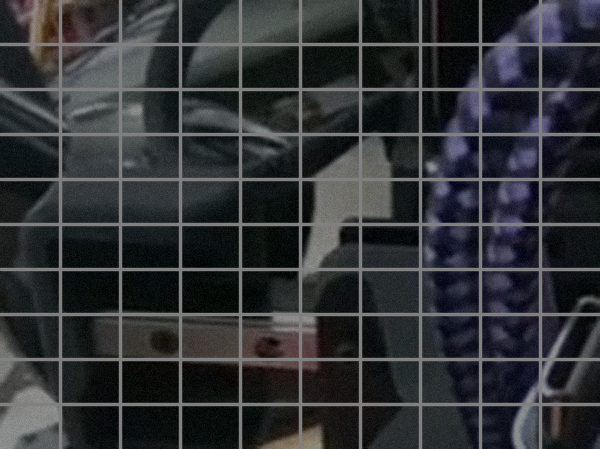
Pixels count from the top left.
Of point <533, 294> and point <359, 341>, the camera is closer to point <533, 294>.
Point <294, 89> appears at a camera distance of 928 mm.
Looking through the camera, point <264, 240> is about 186 mm away.
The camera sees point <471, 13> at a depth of 162 mm.
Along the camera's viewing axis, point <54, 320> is 187 mm out.
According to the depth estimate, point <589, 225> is 179 mm from the camera.
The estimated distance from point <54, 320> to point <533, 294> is 132 mm.
